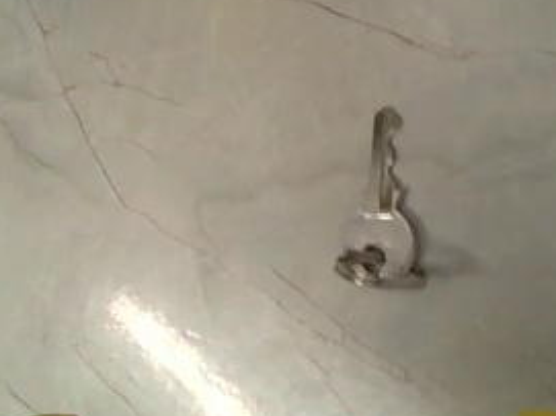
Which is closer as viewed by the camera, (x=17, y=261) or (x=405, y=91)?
(x=405, y=91)

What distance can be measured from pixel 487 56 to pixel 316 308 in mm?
53

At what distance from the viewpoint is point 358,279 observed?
0.466 feet

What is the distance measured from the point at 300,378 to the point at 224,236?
0.030 meters

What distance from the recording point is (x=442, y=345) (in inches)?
5.32

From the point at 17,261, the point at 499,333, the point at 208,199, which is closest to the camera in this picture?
the point at 499,333

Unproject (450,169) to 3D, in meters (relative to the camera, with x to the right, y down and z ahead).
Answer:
(0.029, -0.007, 0.135)

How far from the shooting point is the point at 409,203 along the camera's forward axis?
139mm

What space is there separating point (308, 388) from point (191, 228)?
3.8 centimetres

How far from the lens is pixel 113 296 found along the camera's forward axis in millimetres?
166

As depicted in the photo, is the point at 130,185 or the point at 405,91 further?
the point at 130,185

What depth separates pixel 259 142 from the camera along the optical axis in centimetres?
15.2

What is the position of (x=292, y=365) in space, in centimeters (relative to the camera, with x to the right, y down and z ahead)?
(0.3, 2.8, 14.7)

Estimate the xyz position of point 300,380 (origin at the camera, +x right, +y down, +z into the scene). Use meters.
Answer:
(0.004, 0.031, 0.146)

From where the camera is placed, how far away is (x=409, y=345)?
13.8cm

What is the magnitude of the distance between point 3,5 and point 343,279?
103mm

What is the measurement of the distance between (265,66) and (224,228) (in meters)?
0.032

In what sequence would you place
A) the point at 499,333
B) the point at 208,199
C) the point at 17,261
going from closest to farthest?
1. the point at 499,333
2. the point at 208,199
3. the point at 17,261

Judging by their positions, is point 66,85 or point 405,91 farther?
point 66,85

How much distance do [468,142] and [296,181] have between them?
0.032m

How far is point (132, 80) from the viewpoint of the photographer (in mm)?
166

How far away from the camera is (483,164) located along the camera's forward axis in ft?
0.436

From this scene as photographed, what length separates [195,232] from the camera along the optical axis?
15.7 cm
